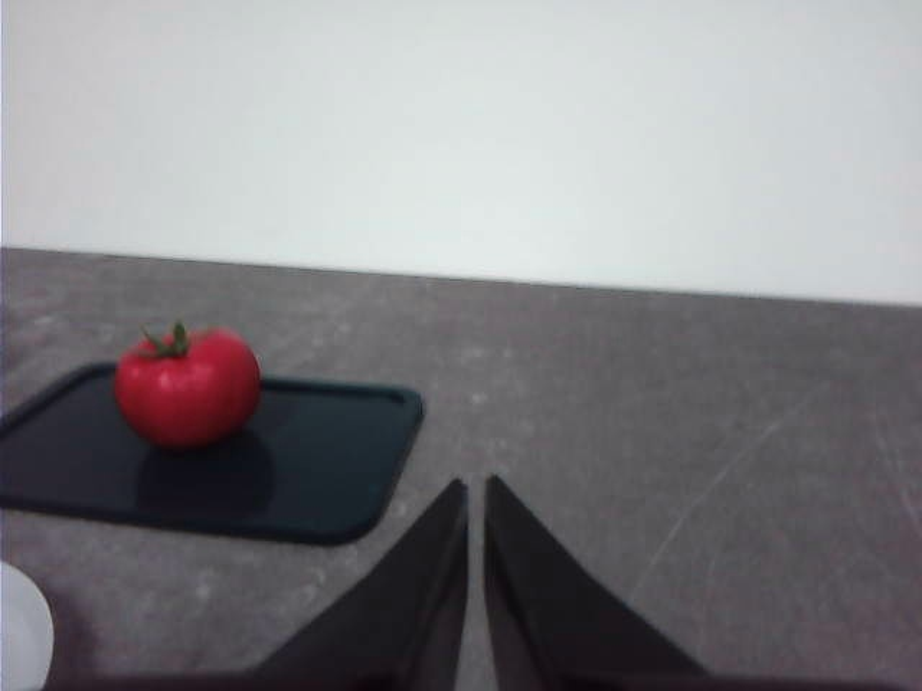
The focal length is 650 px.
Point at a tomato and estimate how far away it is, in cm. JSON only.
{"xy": [189, 386], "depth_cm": 37.8}
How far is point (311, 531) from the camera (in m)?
0.338
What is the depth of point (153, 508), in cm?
35.4
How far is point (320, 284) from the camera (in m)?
0.702
